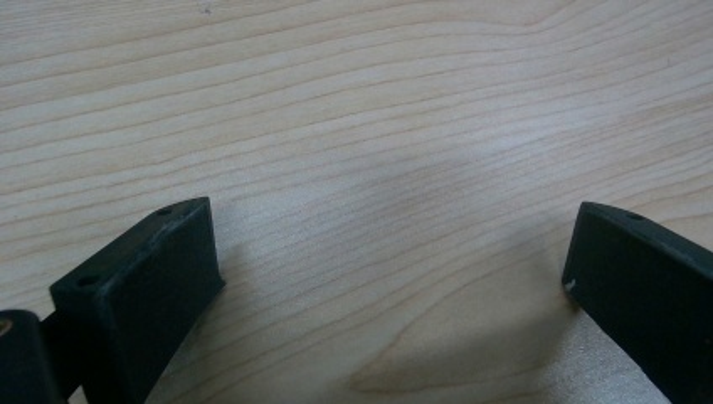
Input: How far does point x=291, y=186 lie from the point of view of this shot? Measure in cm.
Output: About 10.8 cm
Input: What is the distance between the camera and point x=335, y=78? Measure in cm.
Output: About 12.6 cm
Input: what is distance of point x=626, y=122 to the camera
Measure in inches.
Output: About 4.7 in
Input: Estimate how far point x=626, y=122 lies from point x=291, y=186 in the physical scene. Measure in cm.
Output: About 11.1 cm
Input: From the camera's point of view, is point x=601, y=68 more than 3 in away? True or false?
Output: True
